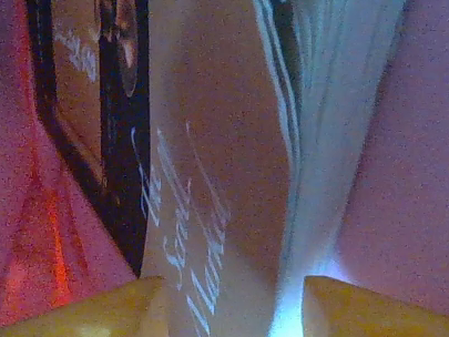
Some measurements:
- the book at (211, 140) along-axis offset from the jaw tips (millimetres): 12
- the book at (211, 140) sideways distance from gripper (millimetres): left 5
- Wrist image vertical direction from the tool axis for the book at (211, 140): up
